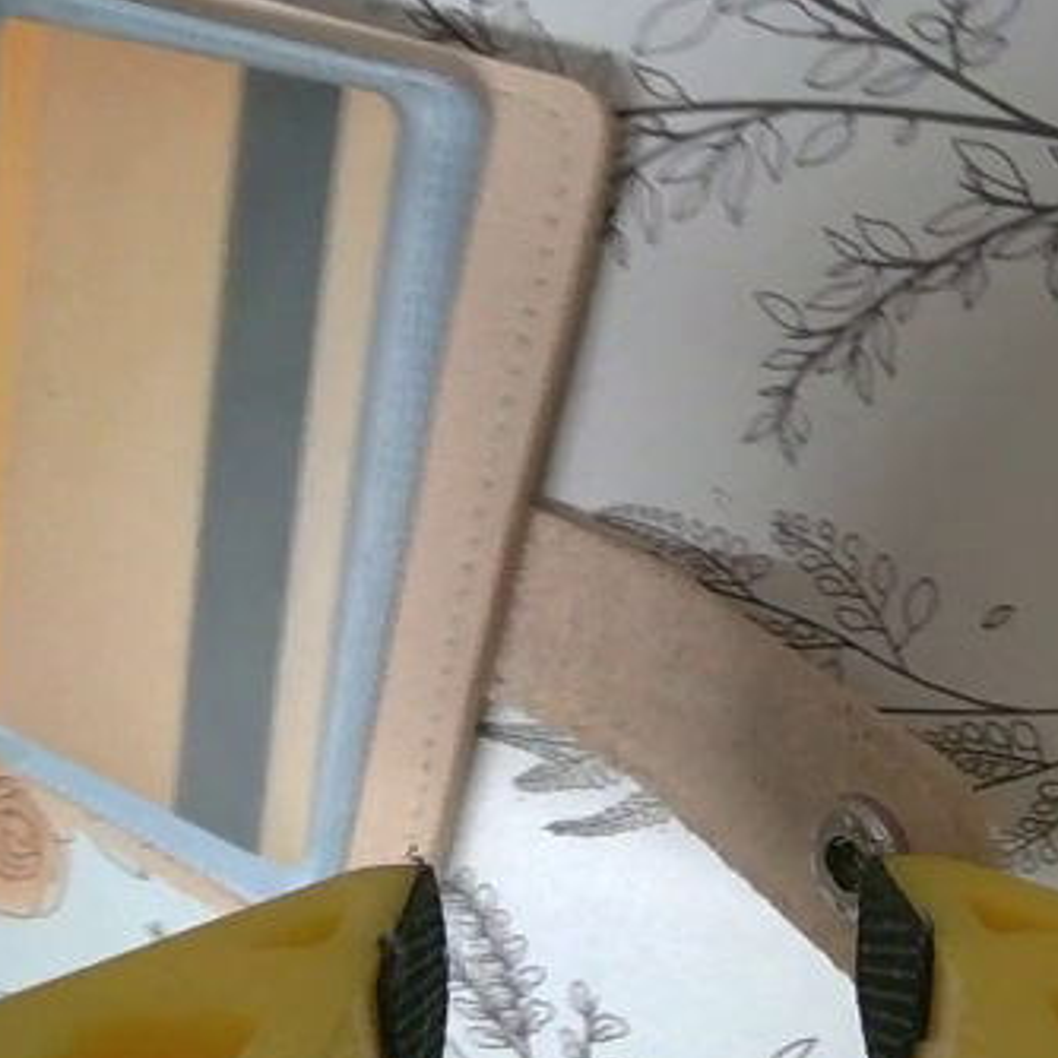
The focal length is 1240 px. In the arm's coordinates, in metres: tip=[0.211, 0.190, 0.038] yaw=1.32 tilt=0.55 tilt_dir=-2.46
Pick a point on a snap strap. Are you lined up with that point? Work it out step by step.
Snap strap: at (663, 669)
Going straight down, the gripper lands at: (772, 794)
Offset right in the picture ≈ -0.012 m
Offset up in the picture ≈ 0.010 m
Picture right, in the arm's axes = (cos(yaw), sin(yaw)) = (cos(1.32), sin(1.32)) = (0.248, 0.969)
Picture up, in the arm's axes = (-sin(yaw), cos(yaw)) = (-0.969, 0.248)
Move = offset right * picture right + offset up * picture up = -0.012 * (0.248, 0.969) + 0.010 * (-0.969, 0.248) = (-0.013, -0.009) m
New position = tip + move = (0.211, 0.190) + (-0.013, -0.009) = (0.198, 0.181) m
Distance to move = sqrt((-0.013)^2 + (-0.009)^2) = 0.016 m
Lined up (within 0.02 m)? 0.016 < 0.02, so yes
